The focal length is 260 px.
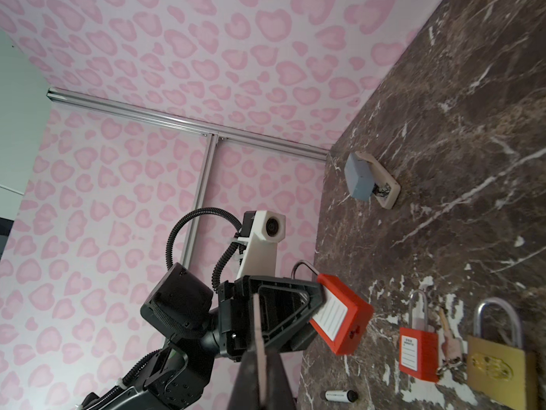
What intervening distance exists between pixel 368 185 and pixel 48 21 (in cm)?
81.5

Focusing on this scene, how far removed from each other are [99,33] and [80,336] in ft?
2.52

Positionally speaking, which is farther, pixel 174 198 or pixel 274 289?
pixel 174 198

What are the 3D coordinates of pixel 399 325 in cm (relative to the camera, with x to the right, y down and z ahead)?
(16.6, 15.0, 35.0)

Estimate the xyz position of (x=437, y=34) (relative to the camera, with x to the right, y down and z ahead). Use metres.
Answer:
(0.236, -0.229, 0.401)

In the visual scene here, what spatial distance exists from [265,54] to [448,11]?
34.5 centimetres

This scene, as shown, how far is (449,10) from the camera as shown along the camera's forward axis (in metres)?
0.38

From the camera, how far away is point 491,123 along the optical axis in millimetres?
277

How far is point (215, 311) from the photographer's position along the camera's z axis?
30.6 centimetres

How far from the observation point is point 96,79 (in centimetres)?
78.9

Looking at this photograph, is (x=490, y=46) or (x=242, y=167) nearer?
(x=490, y=46)

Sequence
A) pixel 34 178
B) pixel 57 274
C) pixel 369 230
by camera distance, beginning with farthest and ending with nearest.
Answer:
pixel 34 178, pixel 57 274, pixel 369 230

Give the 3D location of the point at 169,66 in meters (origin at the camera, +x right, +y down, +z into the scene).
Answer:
(-0.272, -0.336, 0.686)

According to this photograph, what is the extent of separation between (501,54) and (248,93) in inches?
21.88

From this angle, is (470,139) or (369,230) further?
(369,230)

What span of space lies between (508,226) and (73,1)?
2.739 feet

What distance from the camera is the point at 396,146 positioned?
45.0cm

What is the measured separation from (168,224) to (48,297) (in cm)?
39.6

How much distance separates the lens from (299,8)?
0.50 m

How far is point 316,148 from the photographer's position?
3.018ft

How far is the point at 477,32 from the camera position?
0.32 m

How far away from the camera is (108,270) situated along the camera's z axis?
77.5 cm

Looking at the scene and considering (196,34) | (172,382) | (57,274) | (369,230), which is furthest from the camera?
(57,274)
